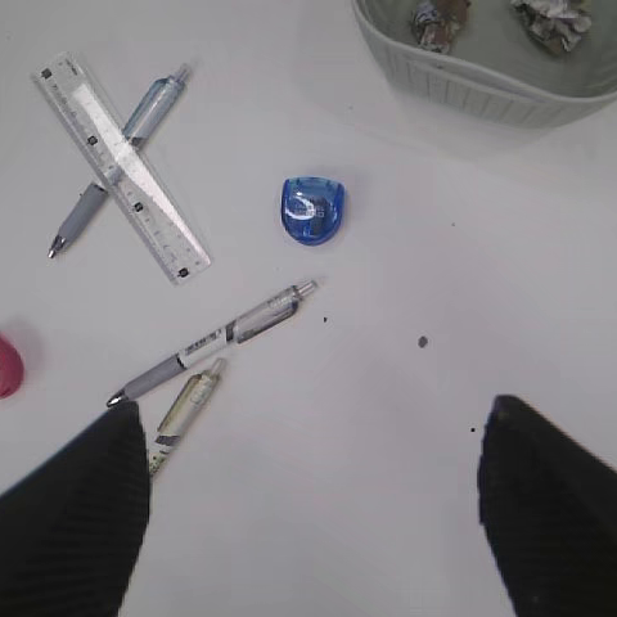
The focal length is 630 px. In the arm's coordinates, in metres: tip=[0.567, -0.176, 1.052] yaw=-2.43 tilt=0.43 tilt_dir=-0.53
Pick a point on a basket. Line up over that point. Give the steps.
Basket: at (498, 76)
Spot straight below the gripper: (365, 318)
Offset right in the picture ≈ 0.062 m
Offset up in the picture ≈ 0.114 m
Picture right, in the arm's axes = (cos(yaw), sin(yaw)) = (cos(-2.43), sin(-2.43)) = (-0.757, -0.653)
Picture up, in the arm's axes = (-sin(yaw), cos(yaw)) = (0.653, -0.757)
Move = offset right × picture right + offset up × picture up = 0.062 × (-0.757, -0.653) + 0.114 × (0.653, -0.757) = (0.028, -0.127) m
New position = tip + move = (0.567, -0.176) + (0.028, -0.127) = (0.595, -0.303) m
Distance to move = √(0.028² + (-0.127)²) = 0.130 m
Already lined up (within 0.02 m)? 0.130 ≥ 0.02, so no
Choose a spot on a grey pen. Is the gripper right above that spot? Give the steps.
Grey pen: at (283, 305)
Spot straight below the gripper: (365, 318)
Offset right in the picture ≈ -0.050 m
Offset up in the picture ≈ 0.008 m
Picture right, in the arm's axes = (cos(yaw), sin(yaw)) = (cos(-2.43), sin(-2.43)) = (-0.757, -0.653)
Picture up, in the arm's axes = (-sin(yaw), cos(yaw)) = (0.653, -0.757)
Move = offset right × picture right + offset up × picture up = -0.050 × (-0.757, -0.653) + 0.008 × (0.653, -0.757) = (0.043, 0.027) m
New position = tip + move = (0.567, -0.176) + (0.043, 0.027) = (0.610, -0.149) m
Distance to move = √(0.043² + 0.027²) = 0.051 m
Lined up (within 0.02 m)? 0.051 ≥ 0.02, so no
